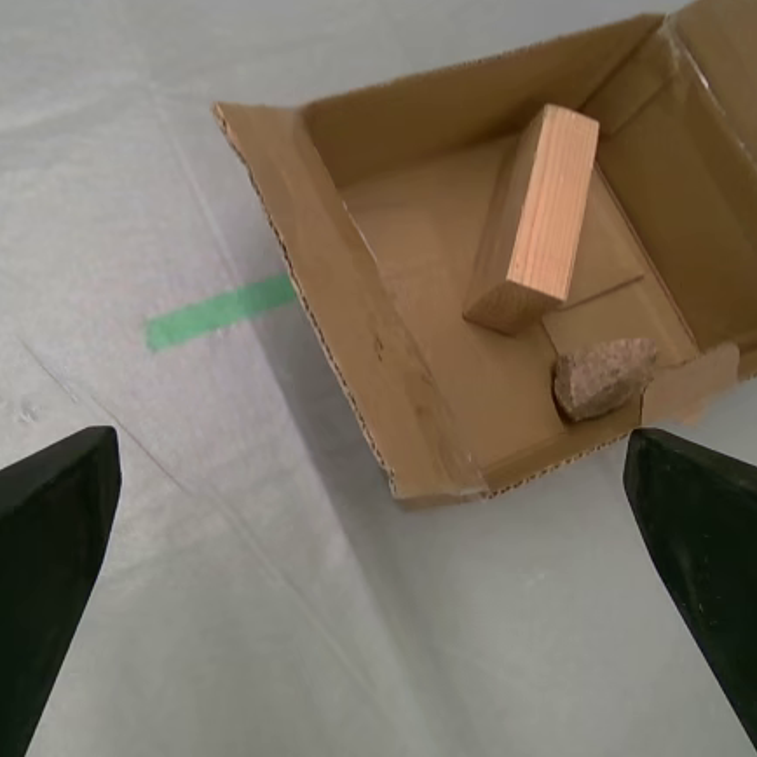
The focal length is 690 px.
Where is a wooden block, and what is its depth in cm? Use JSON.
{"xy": [534, 217], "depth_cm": 38.4}
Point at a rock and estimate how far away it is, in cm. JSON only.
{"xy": [597, 377], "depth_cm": 40.6}
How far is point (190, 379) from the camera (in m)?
0.39
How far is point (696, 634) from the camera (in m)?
0.09
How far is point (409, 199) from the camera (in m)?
0.45
